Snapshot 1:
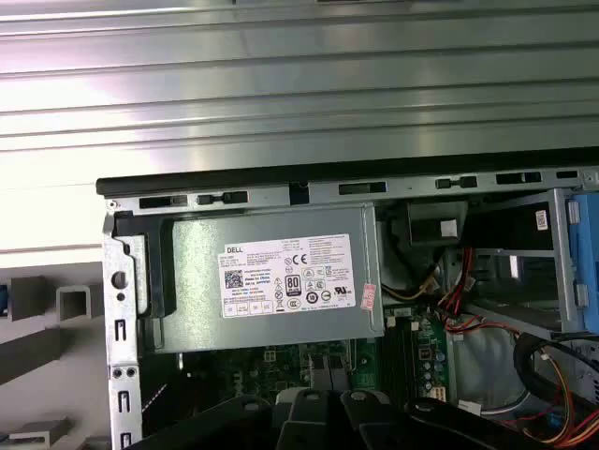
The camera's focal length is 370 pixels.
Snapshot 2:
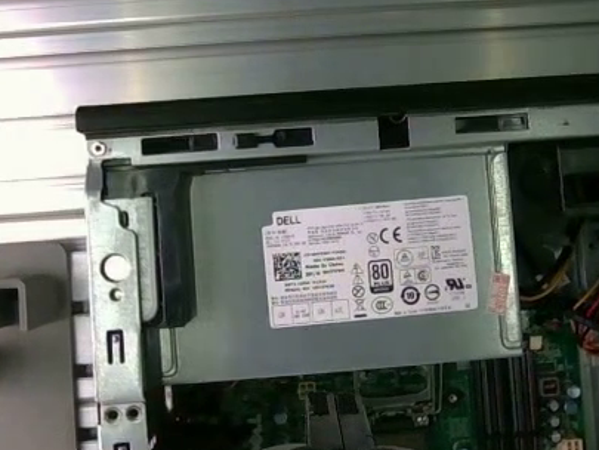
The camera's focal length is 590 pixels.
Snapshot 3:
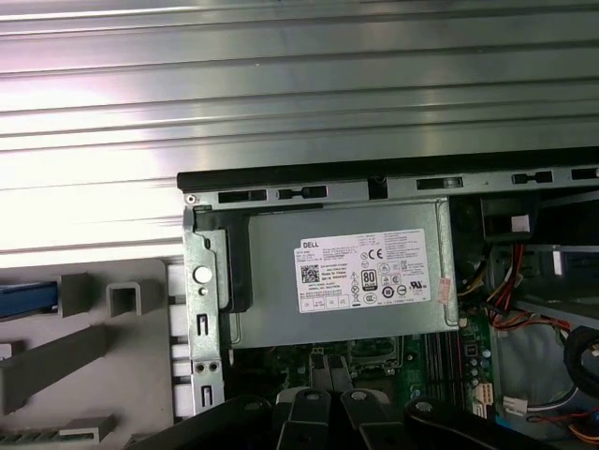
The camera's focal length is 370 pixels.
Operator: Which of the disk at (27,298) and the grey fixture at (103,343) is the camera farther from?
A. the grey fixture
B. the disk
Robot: A
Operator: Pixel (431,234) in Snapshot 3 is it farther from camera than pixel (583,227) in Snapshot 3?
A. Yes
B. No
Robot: B
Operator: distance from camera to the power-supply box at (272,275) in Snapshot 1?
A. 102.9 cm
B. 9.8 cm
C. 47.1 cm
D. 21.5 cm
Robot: D
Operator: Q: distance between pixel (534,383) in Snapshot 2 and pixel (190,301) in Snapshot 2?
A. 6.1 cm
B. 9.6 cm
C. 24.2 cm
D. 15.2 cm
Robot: C
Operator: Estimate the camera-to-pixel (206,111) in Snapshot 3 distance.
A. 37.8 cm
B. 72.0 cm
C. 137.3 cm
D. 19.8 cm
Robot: A
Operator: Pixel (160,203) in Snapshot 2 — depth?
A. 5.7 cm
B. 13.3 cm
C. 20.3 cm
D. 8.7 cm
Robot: C
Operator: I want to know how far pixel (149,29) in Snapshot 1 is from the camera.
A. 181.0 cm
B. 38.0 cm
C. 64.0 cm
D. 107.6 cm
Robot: B
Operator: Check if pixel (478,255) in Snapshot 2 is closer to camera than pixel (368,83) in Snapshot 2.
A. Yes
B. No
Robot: A
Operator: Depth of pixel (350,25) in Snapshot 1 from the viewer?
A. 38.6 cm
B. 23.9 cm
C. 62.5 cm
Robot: A
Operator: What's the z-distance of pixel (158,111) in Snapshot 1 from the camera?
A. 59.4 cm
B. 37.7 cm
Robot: B
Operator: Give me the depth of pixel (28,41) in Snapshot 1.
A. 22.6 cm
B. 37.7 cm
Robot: B
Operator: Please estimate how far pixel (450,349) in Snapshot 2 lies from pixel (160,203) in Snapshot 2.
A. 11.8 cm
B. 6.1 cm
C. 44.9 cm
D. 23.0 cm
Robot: A
